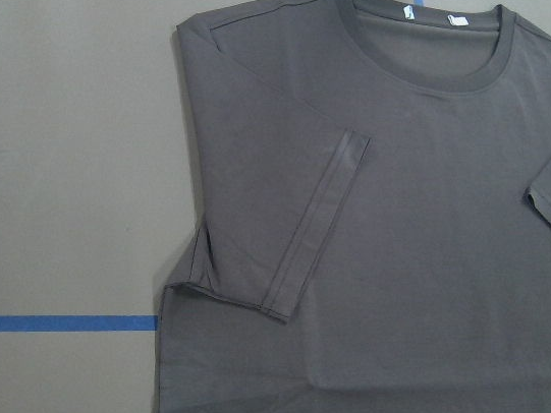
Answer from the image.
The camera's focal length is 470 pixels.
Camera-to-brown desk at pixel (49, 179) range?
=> ~13.0in
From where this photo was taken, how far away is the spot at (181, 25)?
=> ~15.8in
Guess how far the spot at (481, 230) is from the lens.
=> ~15.9in
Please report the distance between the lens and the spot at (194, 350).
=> ~12.4in
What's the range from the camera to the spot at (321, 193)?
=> ~14.9in
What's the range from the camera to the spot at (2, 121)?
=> ~13.2in
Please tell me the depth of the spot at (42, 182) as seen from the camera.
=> ~12.9in
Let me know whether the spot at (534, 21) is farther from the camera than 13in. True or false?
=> true
